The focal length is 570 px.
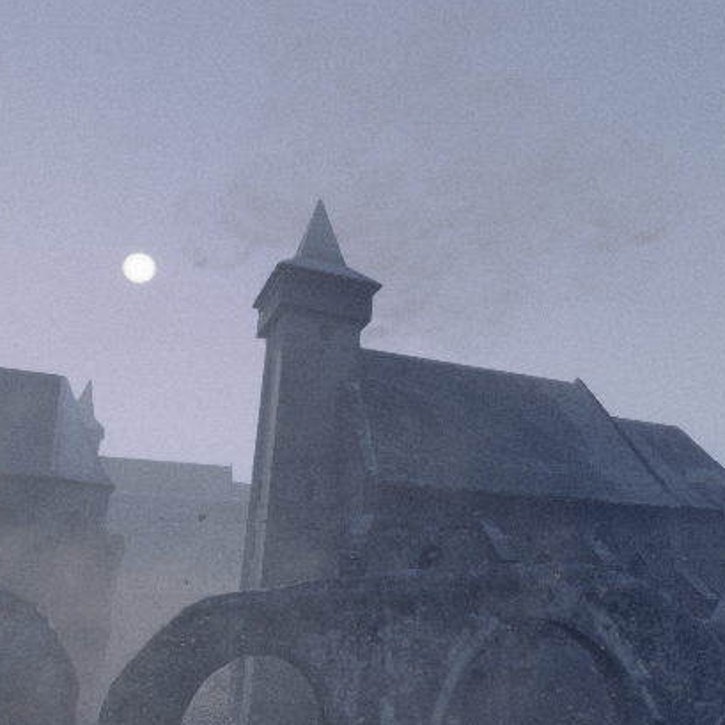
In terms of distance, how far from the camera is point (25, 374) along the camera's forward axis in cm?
2573

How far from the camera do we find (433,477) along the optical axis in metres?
19.0

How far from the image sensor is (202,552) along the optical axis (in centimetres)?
3918

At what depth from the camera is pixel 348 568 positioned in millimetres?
16496

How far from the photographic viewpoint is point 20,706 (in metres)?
11.9

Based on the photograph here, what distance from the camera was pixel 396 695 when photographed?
12933 millimetres

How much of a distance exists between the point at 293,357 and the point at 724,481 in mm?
20658

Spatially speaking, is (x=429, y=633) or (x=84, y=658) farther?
(x=84, y=658)

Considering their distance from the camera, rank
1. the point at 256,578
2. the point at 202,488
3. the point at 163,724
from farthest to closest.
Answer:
the point at 202,488 → the point at 256,578 → the point at 163,724

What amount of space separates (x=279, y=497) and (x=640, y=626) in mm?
11246

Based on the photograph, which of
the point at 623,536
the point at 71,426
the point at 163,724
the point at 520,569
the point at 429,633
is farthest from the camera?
the point at 71,426

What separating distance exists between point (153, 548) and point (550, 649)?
2765cm

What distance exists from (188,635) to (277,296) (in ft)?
42.6

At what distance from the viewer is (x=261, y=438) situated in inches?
875

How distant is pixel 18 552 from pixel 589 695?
20.4 metres

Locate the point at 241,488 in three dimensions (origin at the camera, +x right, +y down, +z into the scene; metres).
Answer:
(-11.68, 12.21, 57.10)

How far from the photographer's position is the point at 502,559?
17871 millimetres

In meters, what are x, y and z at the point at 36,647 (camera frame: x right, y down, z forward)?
(-6.61, 5.77, 12.24)

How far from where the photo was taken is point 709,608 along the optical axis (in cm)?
2043

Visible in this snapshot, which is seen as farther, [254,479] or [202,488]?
[202,488]

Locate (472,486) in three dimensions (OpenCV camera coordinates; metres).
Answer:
(3.69, 4.08, 19.08)

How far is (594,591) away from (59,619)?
19193mm

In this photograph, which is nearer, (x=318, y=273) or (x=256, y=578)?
(x=256, y=578)
